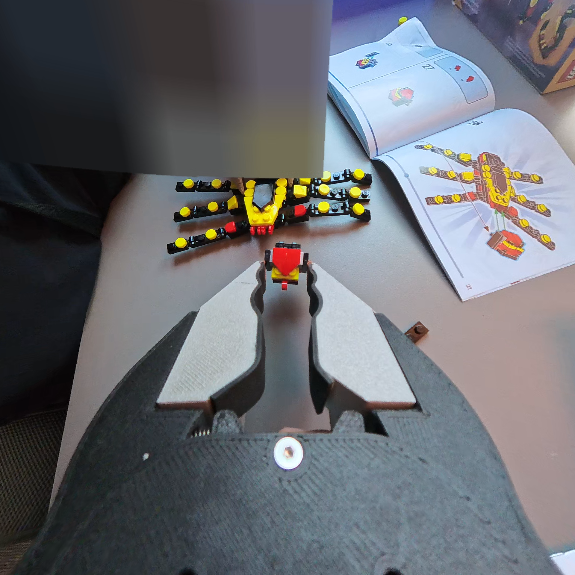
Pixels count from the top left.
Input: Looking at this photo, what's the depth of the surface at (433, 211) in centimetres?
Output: 16.3
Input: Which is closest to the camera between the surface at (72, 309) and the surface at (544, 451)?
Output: surface at (544, 451)
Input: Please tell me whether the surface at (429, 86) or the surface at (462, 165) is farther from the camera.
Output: surface at (429, 86)
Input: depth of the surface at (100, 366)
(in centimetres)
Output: 17.4
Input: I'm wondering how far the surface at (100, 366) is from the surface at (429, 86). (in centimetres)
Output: 33.1
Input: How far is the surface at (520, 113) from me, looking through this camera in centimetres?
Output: 17.3
